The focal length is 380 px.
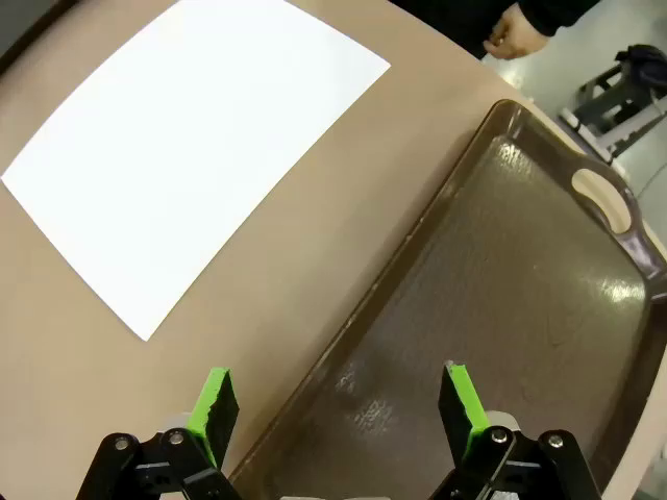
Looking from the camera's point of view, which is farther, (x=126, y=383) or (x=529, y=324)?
(x=529, y=324)

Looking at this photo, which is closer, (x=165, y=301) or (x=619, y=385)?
(x=165, y=301)

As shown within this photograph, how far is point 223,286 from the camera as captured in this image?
0.245 m

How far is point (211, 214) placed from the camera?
25.3cm

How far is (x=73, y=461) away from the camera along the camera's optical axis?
203 mm

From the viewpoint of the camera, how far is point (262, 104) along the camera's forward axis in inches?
10.80

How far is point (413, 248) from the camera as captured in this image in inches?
9.75

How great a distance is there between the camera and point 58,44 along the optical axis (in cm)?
26.2

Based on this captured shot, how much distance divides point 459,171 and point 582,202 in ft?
0.484

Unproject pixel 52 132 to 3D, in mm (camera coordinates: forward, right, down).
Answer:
(246, -244, -110)

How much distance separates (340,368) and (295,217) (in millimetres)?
108

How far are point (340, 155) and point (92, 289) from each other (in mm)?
209

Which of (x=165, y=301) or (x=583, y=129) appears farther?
(x=583, y=129)

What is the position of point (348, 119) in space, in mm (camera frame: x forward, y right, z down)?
(282, 11, -111)

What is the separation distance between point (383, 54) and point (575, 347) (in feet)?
1.008

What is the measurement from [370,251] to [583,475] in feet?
0.684

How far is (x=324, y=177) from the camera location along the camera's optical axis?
0.884ft

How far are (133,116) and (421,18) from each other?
471 mm

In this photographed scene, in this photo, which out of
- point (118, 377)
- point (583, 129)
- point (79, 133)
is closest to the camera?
point (118, 377)

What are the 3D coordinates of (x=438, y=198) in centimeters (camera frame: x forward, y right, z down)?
(24.6, 7.0, -4.2)

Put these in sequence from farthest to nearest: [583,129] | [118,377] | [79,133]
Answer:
[583,129], [79,133], [118,377]

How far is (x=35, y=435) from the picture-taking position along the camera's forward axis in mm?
201

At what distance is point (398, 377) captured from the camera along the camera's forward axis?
0.804 feet
